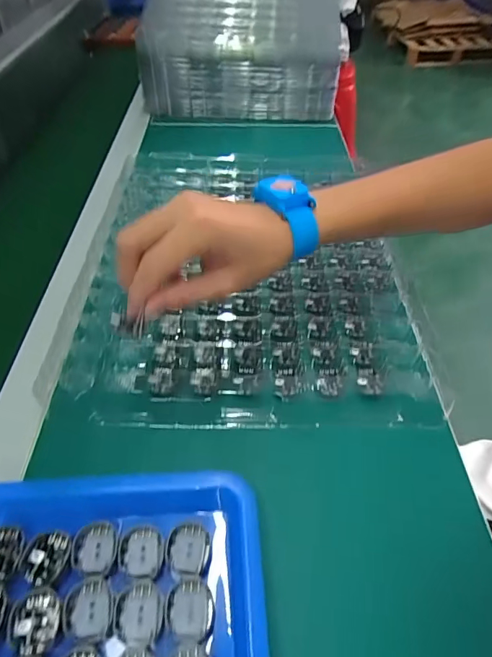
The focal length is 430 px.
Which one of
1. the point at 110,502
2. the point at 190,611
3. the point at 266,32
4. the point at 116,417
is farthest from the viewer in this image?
the point at 266,32

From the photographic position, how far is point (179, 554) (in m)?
0.244

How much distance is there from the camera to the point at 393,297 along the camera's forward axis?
39.1cm

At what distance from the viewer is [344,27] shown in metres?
1.508

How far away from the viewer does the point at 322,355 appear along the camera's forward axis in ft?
1.131

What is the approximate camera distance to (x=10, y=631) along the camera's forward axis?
216 millimetres

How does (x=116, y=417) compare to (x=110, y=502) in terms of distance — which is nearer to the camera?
(x=110, y=502)

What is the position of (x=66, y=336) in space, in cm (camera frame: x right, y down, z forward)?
(-14.3, 0.6, 34.0)

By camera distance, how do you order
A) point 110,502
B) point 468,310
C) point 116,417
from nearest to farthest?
point 110,502 < point 116,417 < point 468,310

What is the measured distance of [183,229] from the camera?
0.242m

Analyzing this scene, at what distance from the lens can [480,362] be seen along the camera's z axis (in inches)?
57.01

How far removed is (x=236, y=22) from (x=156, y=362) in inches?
21.34

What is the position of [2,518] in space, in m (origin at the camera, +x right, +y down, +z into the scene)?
(-0.141, 0.110, 0.248)

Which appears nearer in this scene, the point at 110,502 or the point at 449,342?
the point at 110,502

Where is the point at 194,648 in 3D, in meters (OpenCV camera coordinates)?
(-0.026, 0.161, 0.215)

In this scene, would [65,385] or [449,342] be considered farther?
[449,342]

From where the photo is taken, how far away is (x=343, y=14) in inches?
60.18

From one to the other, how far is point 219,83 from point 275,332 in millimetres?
453

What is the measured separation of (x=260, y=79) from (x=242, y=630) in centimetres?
65.4

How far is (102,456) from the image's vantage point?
31.3cm

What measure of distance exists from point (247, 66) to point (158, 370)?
494 millimetres

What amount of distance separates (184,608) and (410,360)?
0.774 feet

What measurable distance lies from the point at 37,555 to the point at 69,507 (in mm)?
28
